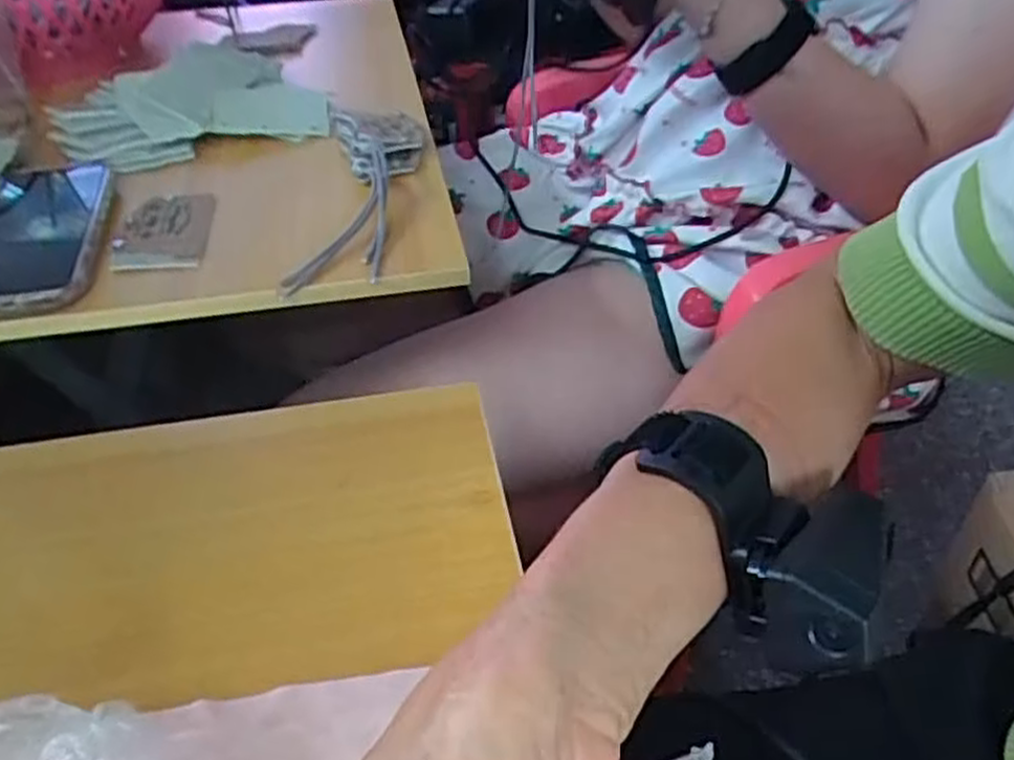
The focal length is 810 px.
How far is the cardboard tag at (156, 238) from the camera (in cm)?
51.9
